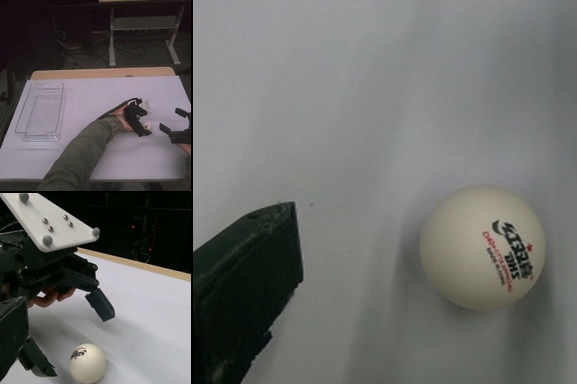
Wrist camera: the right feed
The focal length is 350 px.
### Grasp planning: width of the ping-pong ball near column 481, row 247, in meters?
Around 0.035 m, I'd say.

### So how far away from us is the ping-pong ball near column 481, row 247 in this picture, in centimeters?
About 9.2 cm.

